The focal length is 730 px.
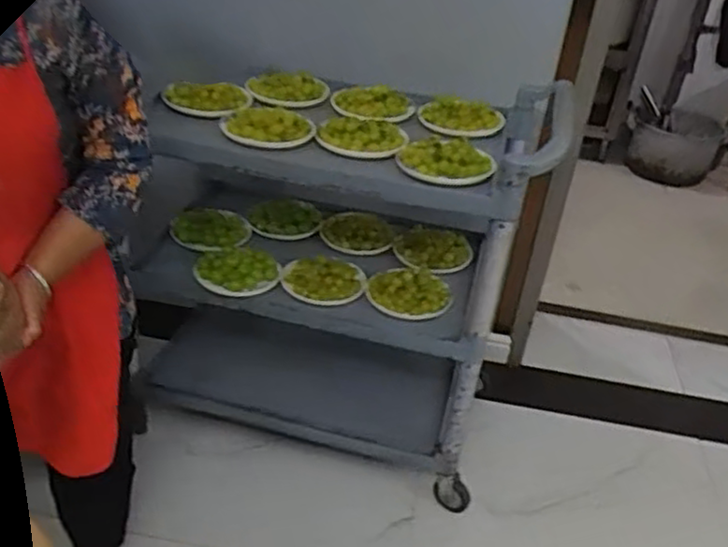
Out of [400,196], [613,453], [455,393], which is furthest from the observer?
[613,453]

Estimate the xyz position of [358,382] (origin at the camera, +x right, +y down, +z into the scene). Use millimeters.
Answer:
(-13, 284, 1891)

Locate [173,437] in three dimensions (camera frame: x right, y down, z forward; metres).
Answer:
(-0.497, 0.428, 1.893)

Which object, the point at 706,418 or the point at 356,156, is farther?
the point at 706,418

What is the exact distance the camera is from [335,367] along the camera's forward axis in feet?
6.432

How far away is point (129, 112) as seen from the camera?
3.459 feet

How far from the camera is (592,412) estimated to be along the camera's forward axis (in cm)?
215.9

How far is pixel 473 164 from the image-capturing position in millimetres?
1445

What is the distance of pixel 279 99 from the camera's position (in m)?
1.710

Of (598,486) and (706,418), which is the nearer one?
(598,486)

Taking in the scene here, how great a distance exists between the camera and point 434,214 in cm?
189.5

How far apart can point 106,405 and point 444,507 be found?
0.980 meters

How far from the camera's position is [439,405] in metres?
1.777

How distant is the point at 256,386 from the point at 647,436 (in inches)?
44.54

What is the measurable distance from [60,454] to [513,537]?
1.099 meters

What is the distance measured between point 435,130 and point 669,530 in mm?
1156

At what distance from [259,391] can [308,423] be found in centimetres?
15.4

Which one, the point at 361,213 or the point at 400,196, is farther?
the point at 361,213

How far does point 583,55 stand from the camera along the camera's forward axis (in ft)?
6.544

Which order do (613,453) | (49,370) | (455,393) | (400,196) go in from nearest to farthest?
(49,370), (400,196), (455,393), (613,453)

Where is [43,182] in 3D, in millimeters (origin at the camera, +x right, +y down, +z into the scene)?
(-452, -129, 1023)

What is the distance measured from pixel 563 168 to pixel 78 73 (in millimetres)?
1368

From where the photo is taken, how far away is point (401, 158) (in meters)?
1.462
